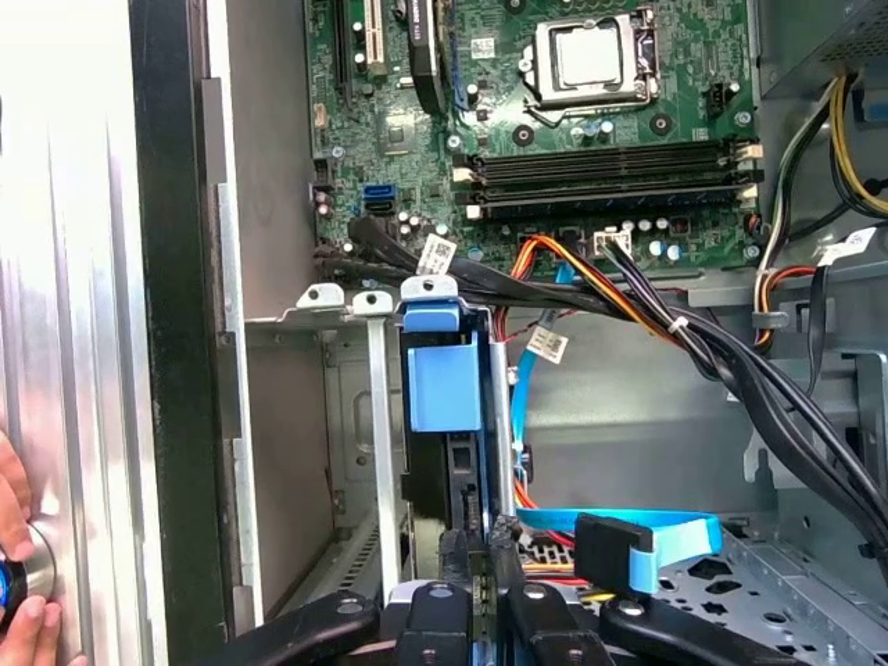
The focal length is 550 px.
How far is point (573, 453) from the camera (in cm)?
32.2
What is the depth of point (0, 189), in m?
0.351
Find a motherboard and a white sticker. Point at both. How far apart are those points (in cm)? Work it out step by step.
Motherboard: at (479, 124), depth: about 30.8 cm
White sticker: at (547, 343), depth: about 26.7 cm
Offset across the image: about 12.7 cm
Depth offset = 30.8 - 26.7 = 4.1 cm
Straight-line distance = sqrt(offset across the image^2 + depth offset^2) = sqrt(12.7^2 + 4.1^2) = 13.3 cm
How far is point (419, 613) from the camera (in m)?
0.101
